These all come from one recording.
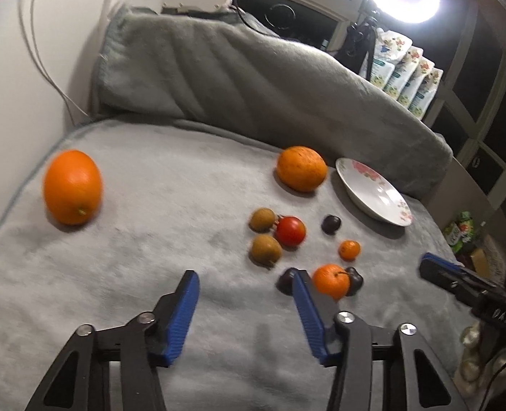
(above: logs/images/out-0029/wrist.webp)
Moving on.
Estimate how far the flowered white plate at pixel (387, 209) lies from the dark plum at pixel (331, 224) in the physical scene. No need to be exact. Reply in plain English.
Approximately 8 inches.
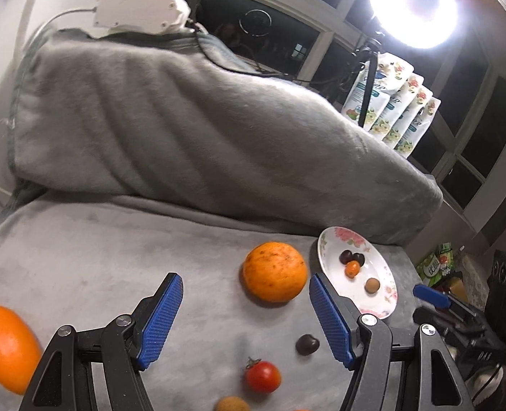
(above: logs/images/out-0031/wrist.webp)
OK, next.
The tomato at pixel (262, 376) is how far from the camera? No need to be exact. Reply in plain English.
Close to 6 inches.
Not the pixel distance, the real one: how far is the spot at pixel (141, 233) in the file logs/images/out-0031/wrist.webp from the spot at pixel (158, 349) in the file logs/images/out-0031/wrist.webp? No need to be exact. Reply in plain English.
Estimated: 8 inches.
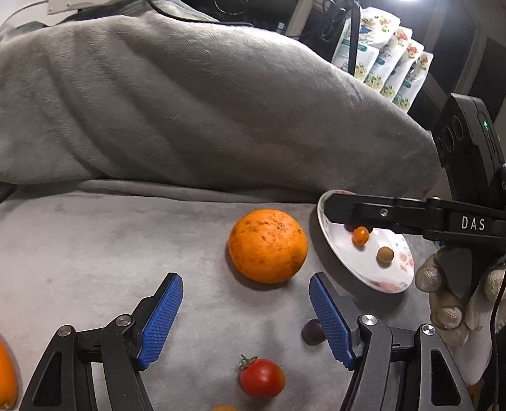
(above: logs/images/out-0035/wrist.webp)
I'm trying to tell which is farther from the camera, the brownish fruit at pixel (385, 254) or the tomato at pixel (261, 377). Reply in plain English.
That would be the brownish fruit.
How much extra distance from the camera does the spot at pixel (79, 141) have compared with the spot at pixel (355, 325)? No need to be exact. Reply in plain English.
Something like 4 inches.
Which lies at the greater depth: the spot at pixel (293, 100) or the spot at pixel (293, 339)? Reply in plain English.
The farther one is the spot at pixel (293, 100).
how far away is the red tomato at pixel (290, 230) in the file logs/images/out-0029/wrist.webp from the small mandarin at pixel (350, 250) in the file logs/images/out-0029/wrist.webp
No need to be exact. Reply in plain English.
Roughly 3 inches.
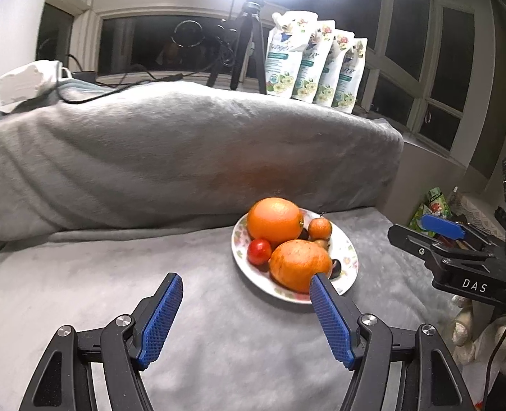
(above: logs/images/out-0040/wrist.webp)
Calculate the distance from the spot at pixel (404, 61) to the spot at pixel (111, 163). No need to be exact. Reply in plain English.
They're about 75 inches apart.
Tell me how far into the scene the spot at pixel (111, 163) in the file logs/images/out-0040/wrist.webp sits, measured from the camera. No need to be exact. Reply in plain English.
Approximately 8 inches.
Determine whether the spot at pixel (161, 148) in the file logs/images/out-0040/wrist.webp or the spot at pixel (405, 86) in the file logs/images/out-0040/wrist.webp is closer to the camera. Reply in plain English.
the spot at pixel (161, 148) in the file logs/images/out-0040/wrist.webp
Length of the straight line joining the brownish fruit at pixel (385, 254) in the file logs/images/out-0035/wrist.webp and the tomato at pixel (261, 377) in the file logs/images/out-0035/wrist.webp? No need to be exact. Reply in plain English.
Close to 10 inches.
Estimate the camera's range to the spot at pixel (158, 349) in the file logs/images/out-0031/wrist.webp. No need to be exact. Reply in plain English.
Roughly 3 inches from the viewpoint.
